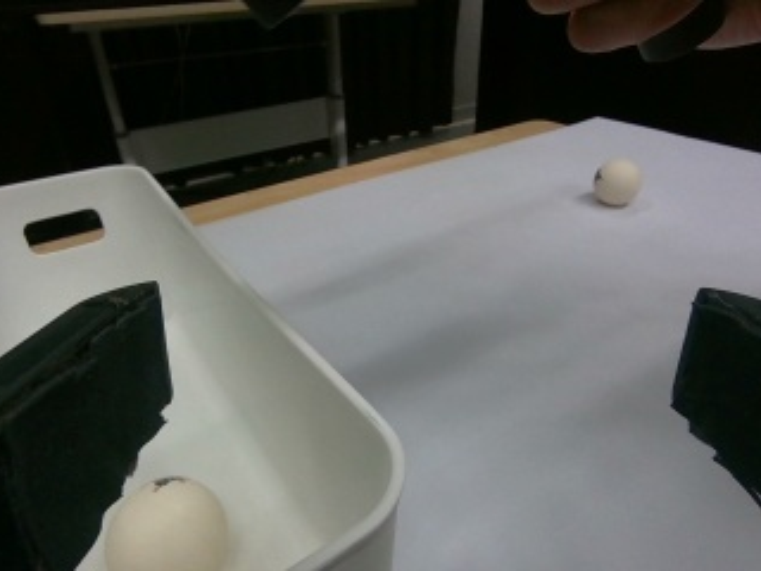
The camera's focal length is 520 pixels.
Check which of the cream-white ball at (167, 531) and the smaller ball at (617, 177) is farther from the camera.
The smaller ball
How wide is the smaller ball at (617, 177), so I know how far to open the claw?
About 3.7 cm
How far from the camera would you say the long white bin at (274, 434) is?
About 19.9 cm
